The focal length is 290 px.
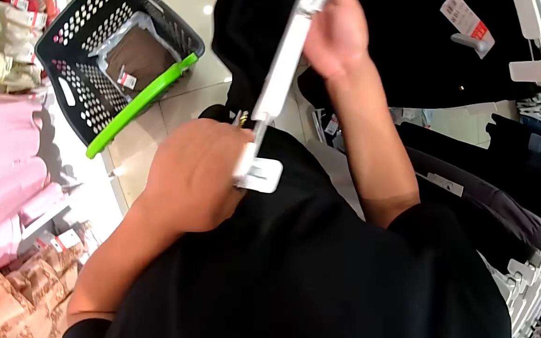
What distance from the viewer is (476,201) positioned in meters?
0.469

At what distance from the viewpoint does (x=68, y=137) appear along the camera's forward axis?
1.074 meters

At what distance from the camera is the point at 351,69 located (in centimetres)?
29.7

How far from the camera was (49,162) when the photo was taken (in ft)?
3.391

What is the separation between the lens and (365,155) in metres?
0.340

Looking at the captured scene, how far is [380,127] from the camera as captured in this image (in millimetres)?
325

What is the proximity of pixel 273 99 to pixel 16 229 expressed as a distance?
0.703 meters

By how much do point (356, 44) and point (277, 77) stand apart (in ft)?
0.455

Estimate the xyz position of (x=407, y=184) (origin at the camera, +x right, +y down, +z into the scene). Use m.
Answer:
(0.176, 0.017, 0.339)

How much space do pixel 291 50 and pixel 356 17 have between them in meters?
0.125

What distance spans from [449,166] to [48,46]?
1.169 m

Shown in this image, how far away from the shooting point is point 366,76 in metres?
0.299

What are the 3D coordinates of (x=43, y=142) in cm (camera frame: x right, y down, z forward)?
(-101.8, -14.0, 101.2)

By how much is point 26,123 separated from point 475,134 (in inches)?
89.74

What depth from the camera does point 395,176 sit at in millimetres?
334

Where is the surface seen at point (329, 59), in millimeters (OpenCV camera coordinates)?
(68, -122, 301)

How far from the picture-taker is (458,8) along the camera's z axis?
274 millimetres
